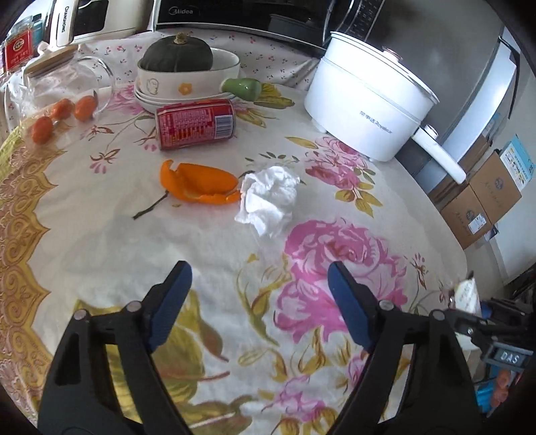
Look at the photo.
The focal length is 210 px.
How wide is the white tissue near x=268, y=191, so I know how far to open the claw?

Roughly 0.043 m.

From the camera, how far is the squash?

Around 0.183 m.

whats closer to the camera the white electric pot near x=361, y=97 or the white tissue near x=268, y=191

The white tissue, I think.

